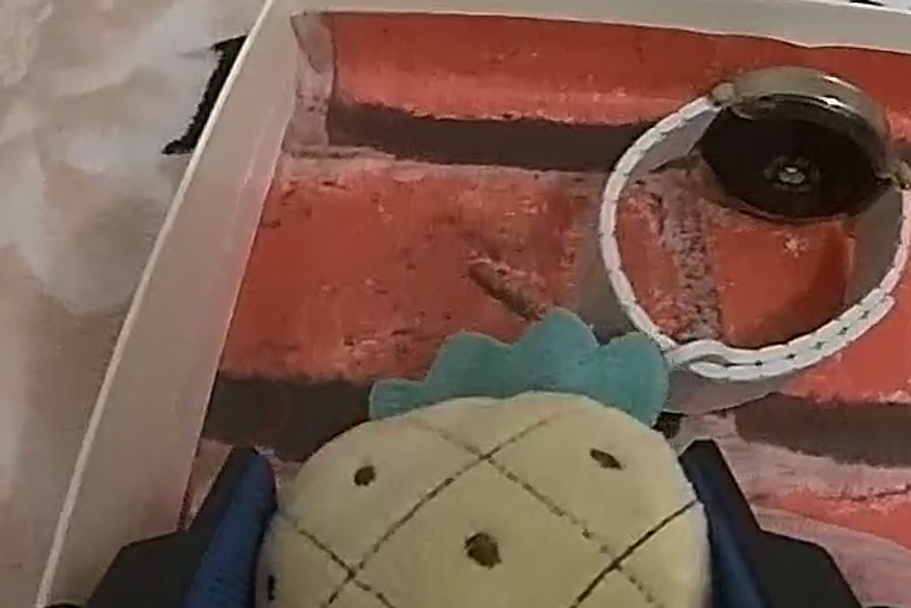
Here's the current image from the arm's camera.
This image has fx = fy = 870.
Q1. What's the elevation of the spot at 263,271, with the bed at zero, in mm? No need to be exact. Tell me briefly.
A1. It's 0 millimetres up.

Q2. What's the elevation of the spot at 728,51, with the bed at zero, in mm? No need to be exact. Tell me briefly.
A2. It's 17 millimetres up.

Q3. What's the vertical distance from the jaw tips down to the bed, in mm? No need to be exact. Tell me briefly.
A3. I'd estimate 20 millimetres.

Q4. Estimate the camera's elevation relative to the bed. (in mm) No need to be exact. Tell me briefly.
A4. It's 140 millimetres up.

